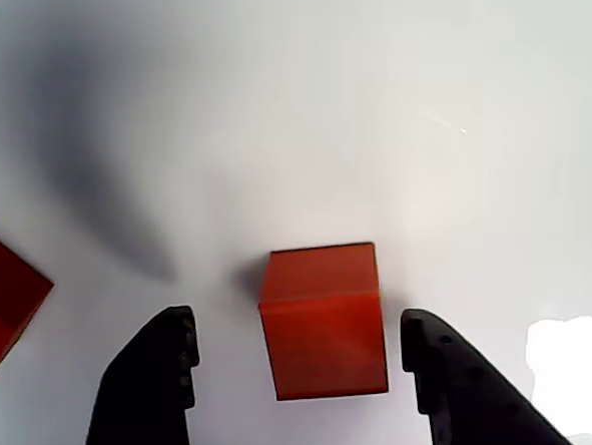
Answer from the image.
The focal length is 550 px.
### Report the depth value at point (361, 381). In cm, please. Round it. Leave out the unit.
10

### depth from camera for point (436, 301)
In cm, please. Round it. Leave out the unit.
12

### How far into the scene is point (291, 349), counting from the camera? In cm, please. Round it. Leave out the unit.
9

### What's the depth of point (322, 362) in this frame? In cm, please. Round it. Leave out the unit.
10

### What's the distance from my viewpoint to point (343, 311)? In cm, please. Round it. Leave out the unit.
9

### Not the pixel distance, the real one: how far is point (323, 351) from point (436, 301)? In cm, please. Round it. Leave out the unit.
3

